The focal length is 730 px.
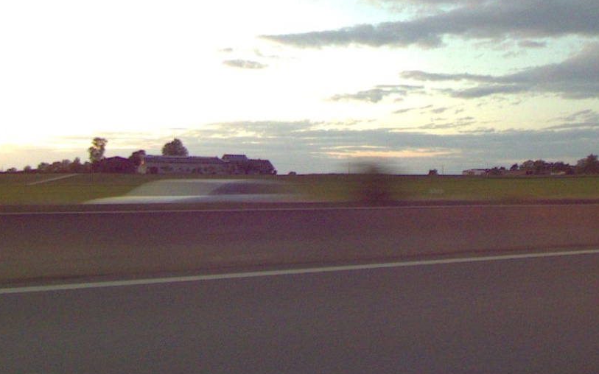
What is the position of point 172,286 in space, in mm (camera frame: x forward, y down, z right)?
(8848, 1174, -1574)

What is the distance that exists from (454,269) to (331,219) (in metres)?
2.11

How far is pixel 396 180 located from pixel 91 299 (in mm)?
7990

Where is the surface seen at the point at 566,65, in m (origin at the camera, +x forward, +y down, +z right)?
(9.14, -1.45, 3.28)

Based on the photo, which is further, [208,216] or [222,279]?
[208,216]

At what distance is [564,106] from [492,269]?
3.00 meters

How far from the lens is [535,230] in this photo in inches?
577

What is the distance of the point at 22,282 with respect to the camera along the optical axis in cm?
892

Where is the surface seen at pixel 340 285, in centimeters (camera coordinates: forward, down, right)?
(923, 119, 50)

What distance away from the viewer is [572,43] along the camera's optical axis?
9.12 meters

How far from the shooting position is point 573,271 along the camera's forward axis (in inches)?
443

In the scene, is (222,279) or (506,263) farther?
(506,263)

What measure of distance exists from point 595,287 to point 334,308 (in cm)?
366

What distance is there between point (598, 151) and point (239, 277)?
4.78 m

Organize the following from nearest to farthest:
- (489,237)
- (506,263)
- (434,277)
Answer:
(434,277), (506,263), (489,237)

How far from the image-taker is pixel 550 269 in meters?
11.3

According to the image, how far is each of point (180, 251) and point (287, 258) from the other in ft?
5.83

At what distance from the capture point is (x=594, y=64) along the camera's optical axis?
8.75m

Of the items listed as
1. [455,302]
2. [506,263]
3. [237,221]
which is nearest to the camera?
[455,302]

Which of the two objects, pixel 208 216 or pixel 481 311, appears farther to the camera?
pixel 208 216

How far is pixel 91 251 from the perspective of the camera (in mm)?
9690

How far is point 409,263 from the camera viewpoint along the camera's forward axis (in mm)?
11560

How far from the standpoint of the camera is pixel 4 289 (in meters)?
8.26
